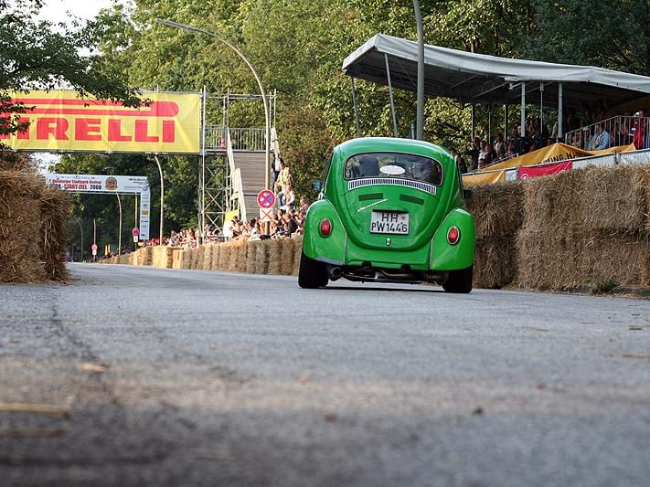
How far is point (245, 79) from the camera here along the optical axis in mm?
71109

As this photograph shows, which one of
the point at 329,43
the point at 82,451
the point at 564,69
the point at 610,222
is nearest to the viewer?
the point at 82,451

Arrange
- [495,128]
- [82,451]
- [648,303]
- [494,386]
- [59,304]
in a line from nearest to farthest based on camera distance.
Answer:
[82,451] < [494,386] < [59,304] < [648,303] < [495,128]

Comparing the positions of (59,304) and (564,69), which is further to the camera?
(564,69)

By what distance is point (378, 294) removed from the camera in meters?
13.9

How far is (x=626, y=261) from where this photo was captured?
17.0 metres

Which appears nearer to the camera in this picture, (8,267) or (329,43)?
(8,267)

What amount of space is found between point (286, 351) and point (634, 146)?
17.2 meters

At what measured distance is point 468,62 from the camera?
90.0 ft

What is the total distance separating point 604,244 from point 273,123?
46.9 meters

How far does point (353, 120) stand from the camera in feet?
155

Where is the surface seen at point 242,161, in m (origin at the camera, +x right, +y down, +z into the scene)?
(-4.11, -4.11, 60.85)

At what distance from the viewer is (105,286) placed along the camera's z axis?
16.3 metres

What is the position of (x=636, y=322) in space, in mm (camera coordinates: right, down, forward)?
(2365, 603, 9220)

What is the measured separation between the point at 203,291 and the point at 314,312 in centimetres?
480

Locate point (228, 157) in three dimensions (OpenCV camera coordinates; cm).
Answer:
(-501, -444, 6302)

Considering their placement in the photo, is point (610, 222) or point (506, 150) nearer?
point (610, 222)

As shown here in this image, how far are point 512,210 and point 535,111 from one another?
2165 centimetres

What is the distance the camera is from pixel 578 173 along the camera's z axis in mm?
18075

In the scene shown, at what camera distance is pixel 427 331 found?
7545mm

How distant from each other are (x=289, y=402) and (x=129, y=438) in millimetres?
867

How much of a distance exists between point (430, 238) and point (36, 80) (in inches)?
523

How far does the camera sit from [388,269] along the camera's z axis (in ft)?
51.3
